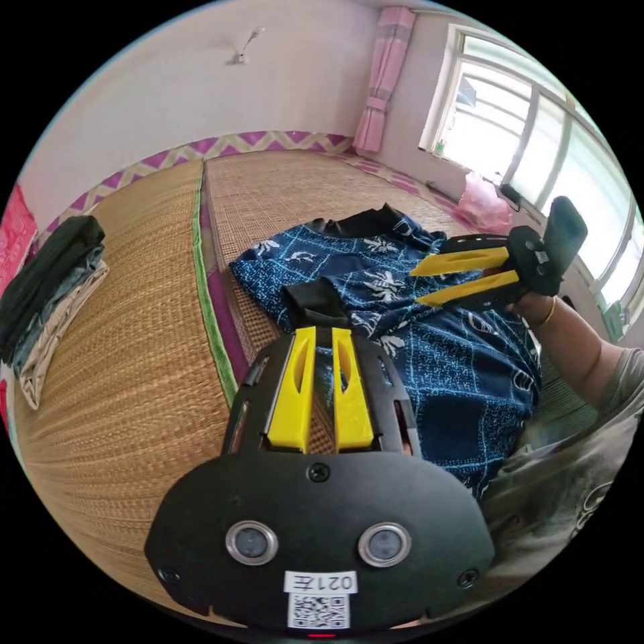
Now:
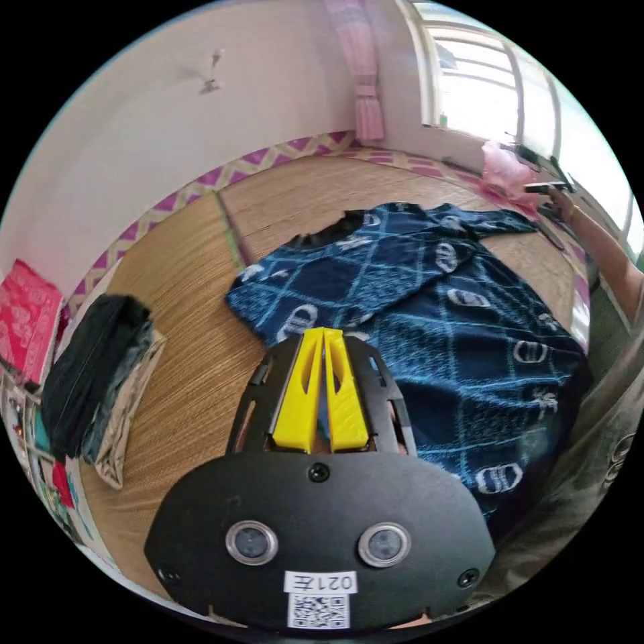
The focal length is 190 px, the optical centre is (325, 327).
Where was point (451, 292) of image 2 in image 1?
[469, 315]
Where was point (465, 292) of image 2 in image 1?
[479, 318]
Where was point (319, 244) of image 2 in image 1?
[343, 235]
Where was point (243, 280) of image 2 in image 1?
[259, 253]
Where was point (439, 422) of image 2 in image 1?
[466, 435]
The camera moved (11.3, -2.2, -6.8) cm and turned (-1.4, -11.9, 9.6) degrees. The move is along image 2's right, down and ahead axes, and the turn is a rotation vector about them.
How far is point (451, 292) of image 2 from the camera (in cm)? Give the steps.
In image 1: (469, 315)
Lens distortion: too large to triangulate
Depth ≈ 34.7 cm
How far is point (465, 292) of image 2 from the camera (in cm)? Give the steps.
In image 1: (479, 318)
Lens distortion: too large to triangulate
Depth ≈ 34.0 cm
